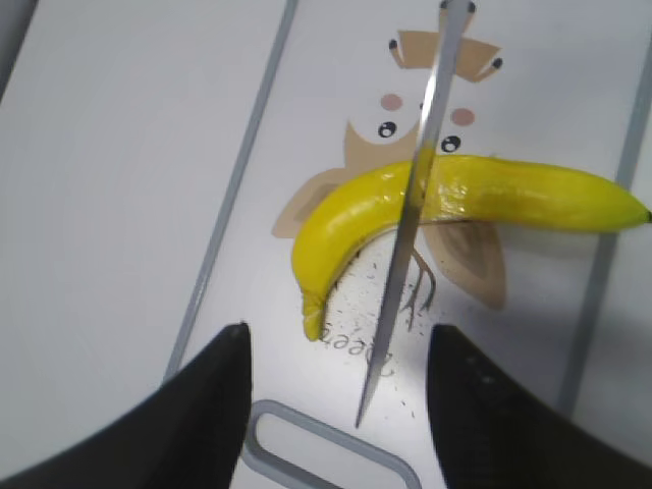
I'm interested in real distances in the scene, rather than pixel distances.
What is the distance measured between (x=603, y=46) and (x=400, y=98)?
10.9cm

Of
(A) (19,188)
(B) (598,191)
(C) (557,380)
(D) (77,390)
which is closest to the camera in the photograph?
(B) (598,191)

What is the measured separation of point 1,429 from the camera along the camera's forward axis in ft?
1.15

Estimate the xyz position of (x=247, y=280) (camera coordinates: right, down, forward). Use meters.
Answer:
(-0.051, 0.031, 0.309)

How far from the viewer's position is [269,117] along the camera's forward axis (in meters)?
0.32

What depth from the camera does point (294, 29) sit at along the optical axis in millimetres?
317

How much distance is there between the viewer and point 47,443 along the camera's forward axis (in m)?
0.34

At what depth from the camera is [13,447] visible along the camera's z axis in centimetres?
34.7

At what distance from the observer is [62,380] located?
1.122ft

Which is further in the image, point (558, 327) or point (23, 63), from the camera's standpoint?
point (23, 63)

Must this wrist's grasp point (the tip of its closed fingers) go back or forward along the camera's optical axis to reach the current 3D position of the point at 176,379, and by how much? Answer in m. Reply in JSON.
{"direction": "back", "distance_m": 0.029}

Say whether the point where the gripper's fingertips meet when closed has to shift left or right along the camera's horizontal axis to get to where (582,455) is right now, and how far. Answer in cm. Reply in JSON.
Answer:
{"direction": "right", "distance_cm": 3.2}

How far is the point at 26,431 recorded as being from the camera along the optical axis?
346 mm

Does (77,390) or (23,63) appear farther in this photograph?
(23,63)

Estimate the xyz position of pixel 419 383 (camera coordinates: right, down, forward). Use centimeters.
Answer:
(4.9, 8.4, 27.4)

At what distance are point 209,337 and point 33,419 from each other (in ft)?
0.48

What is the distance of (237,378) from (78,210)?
295 mm

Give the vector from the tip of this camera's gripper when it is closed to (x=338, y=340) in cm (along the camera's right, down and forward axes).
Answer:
(0.4, 3.2, 16.9)

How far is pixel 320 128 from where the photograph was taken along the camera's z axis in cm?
30.6

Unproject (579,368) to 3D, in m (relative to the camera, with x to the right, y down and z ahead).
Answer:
(0.127, 0.070, 0.255)

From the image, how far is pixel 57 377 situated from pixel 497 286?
293 mm

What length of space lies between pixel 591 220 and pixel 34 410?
365mm

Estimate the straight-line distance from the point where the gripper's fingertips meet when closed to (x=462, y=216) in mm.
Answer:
151

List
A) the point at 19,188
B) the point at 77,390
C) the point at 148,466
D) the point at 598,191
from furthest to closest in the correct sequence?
1. the point at 19,188
2. the point at 77,390
3. the point at 598,191
4. the point at 148,466

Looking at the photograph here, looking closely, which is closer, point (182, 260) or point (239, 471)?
point (239, 471)

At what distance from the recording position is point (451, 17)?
0.952 feet

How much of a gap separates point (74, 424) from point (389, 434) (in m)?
0.21
